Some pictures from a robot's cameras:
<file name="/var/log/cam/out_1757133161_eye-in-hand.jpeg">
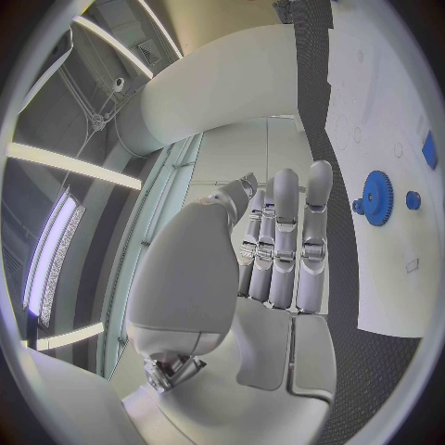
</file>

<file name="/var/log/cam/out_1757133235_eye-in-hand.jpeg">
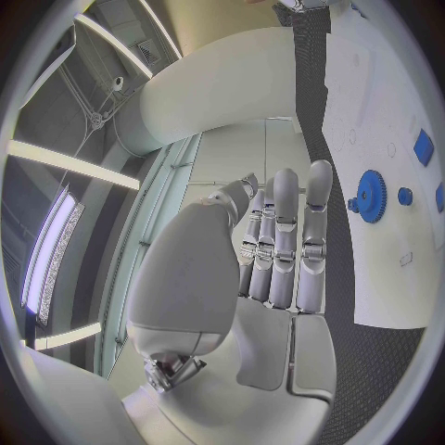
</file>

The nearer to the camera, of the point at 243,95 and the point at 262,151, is the point at 243,95.
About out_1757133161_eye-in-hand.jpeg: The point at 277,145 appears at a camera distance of 1.138 meters.
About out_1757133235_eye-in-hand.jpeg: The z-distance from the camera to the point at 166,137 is 1.230 meters.
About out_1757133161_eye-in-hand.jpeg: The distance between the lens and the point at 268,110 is 0.850 meters.
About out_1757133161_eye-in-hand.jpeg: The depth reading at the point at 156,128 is 1.112 meters.
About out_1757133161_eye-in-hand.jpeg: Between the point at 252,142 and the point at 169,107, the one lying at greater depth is the point at 252,142.
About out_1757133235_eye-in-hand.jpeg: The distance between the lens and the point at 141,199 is 1.408 meters.
